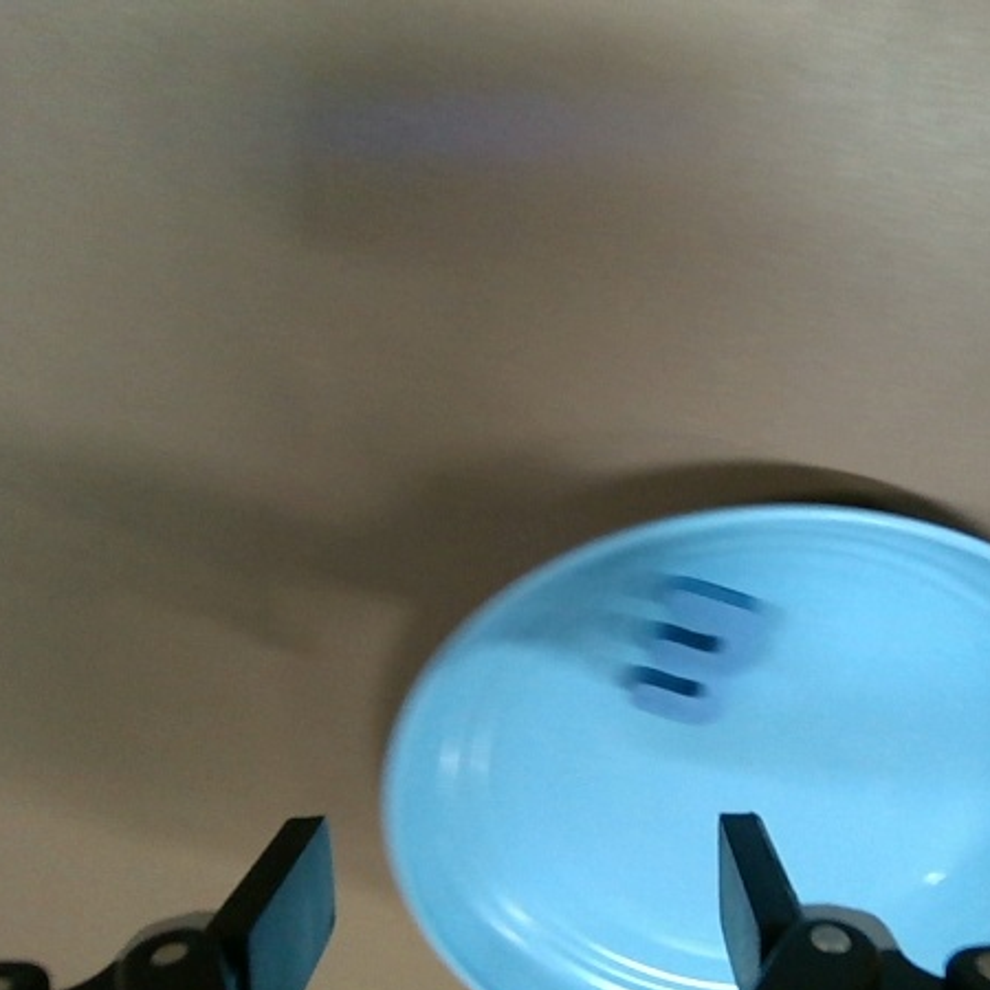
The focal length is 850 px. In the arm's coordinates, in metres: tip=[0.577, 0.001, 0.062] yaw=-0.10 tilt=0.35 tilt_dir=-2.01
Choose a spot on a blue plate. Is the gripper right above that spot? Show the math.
Blue plate: at (960, 753)
Where the gripper would land: (563, 666)
Gap right in the picture ≈ 0.103 m
Gap up in the picture ≈ -0.024 m
Picture right, in the arm's axes = (cos(yaw), sin(yaw)) = (cos(-0.10), sin(-0.10)) = (0.995, -0.100)
Picture up, in the arm's axes = (-sin(yaw), cos(yaw)) = (0.100, 0.995)
Move = gap right · picture right + gap up · picture up = 0.103 · (0.995, -0.100) + (-0.024) · (0.100, 0.995) = (0.100, -0.034) m
Goal = tip + move = (0.577, 0.001) + (0.100, -0.034) = (0.677, -0.033) m
Distance to move = √(0.100² + (-0.034)²) = 0.106 m
Lined up (within 0.02 m)? 0.106 ≥ 0.02, so no
